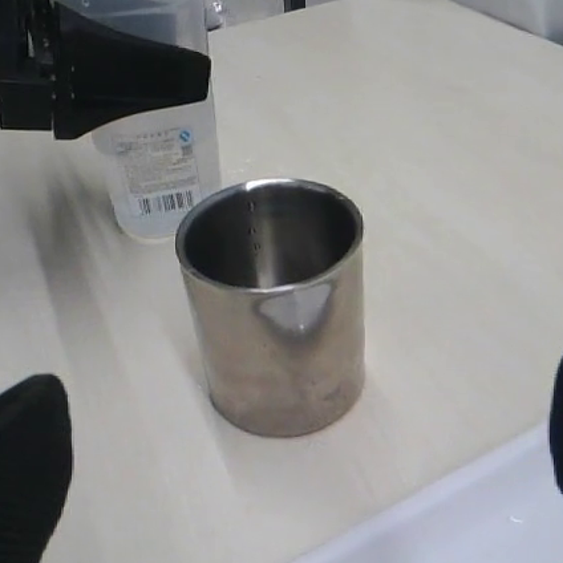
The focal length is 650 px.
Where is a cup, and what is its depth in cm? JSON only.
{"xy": [267, 250], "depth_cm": 31.2}
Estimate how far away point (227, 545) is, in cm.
26.1
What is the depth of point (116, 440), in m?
0.30
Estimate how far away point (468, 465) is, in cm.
27.3
